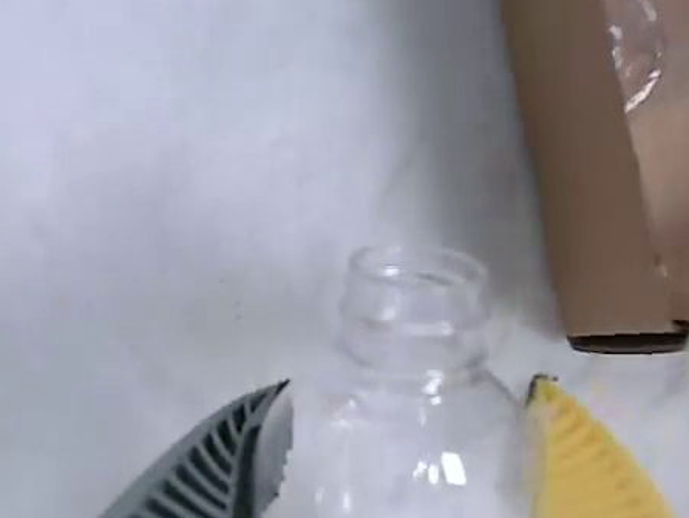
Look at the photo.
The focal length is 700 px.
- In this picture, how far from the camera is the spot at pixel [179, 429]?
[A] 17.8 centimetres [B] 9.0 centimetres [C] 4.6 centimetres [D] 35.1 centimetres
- [A]
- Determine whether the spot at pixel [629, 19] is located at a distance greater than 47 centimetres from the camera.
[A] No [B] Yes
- [A]
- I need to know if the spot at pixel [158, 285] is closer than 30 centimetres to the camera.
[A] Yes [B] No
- [A]
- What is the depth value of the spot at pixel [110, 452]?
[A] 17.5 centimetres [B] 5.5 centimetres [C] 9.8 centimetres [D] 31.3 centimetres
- [A]
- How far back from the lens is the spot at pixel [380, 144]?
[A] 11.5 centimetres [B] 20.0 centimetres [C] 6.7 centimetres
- [B]
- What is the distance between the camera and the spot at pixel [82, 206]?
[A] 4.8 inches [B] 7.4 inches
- [B]
